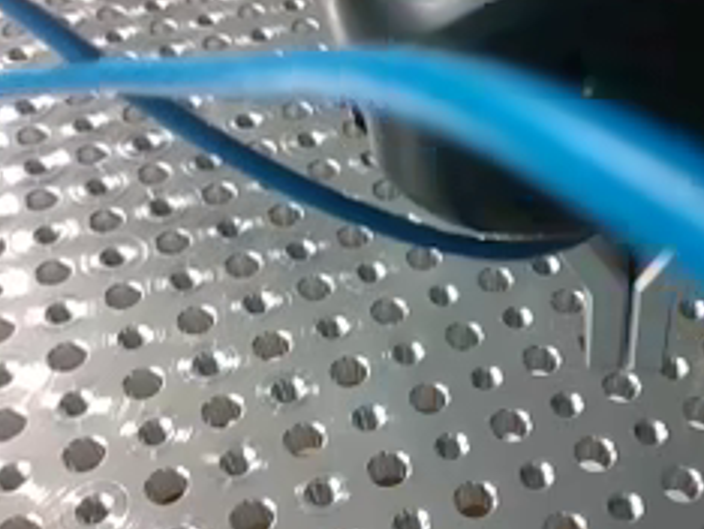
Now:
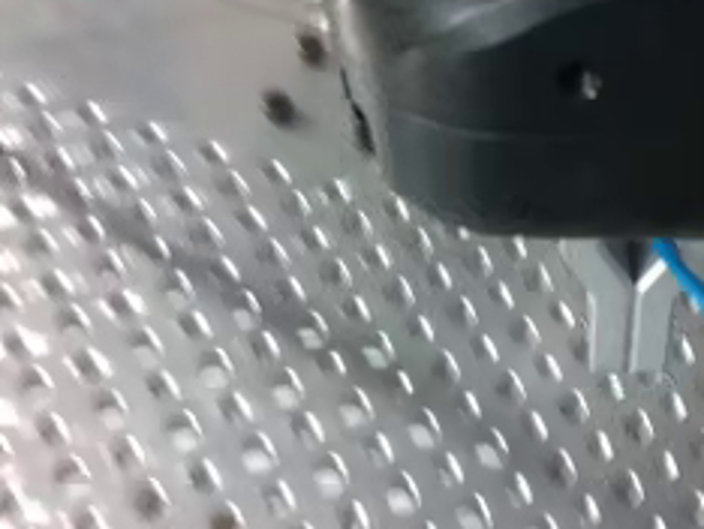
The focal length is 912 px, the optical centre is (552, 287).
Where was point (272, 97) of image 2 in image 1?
out of view
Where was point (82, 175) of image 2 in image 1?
out of view
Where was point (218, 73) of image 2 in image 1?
out of view
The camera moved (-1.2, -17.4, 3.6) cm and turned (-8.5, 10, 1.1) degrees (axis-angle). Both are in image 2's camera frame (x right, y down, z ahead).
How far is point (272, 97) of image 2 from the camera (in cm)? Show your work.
Match in image 1: out of view, so can't triangulate
Depth ≈ 30.8 cm
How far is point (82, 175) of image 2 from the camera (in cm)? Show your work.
Match in image 1: out of view, so can't triangulate
Depth ≈ 28.1 cm
